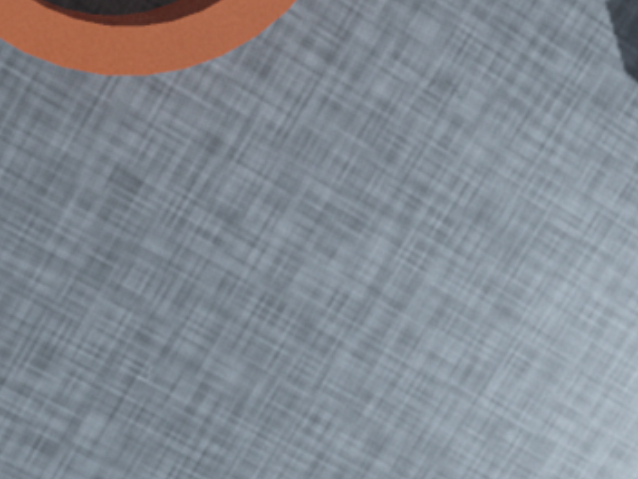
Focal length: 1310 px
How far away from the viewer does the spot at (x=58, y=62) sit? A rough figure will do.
27 centimetres

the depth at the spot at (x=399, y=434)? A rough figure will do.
36 centimetres

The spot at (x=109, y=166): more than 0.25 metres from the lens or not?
Yep

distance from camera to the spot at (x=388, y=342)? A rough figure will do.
35 centimetres

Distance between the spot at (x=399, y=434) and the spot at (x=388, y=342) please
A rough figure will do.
3 centimetres

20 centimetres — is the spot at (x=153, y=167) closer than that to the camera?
Nope

